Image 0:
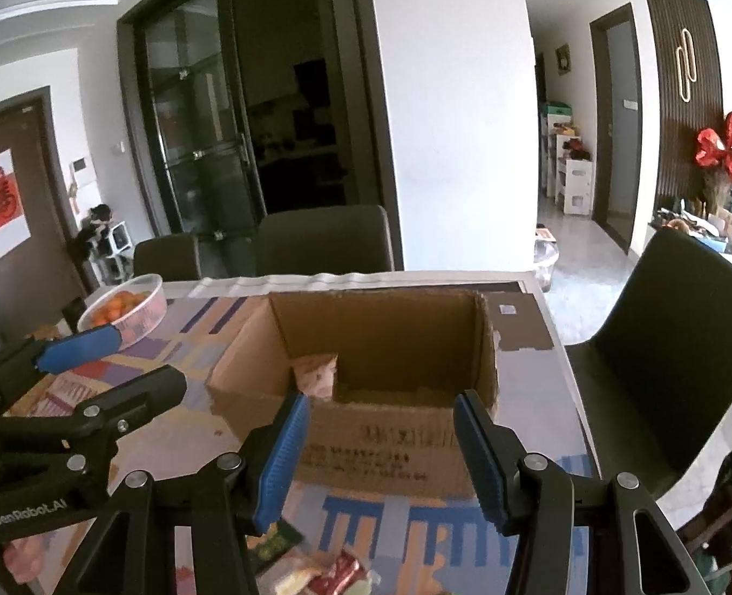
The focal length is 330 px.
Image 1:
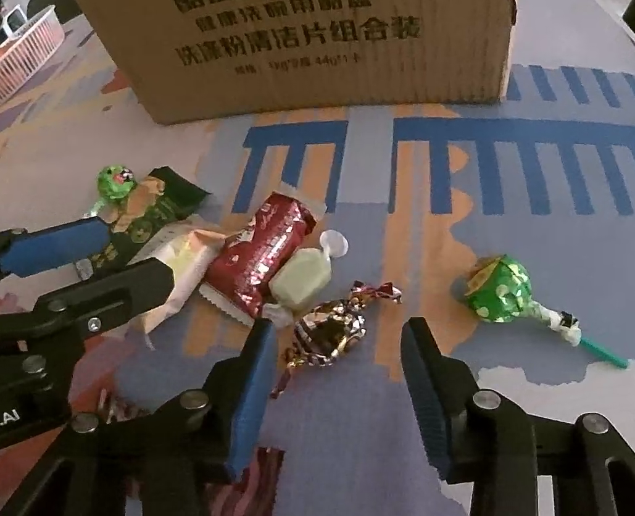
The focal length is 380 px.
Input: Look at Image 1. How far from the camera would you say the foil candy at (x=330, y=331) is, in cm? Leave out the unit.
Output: 13.5
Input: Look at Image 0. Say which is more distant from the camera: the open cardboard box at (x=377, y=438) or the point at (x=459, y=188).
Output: point at (x=459, y=188)
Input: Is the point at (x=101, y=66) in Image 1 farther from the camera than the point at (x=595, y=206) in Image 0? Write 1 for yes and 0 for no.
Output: 0
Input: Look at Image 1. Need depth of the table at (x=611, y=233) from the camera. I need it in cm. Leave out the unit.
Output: 13.3
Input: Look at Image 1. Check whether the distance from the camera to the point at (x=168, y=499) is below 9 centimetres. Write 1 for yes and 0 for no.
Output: 1
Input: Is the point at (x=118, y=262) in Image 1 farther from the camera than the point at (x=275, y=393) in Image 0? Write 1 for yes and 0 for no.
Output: 0
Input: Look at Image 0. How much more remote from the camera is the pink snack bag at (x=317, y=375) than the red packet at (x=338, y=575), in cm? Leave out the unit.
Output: 16.7
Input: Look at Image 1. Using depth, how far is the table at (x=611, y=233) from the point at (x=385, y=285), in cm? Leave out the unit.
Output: 10.8
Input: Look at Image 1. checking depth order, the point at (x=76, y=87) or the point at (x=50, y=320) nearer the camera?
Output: point at (x=50, y=320)
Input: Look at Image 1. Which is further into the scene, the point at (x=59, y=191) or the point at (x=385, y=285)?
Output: point at (x=59, y=191)
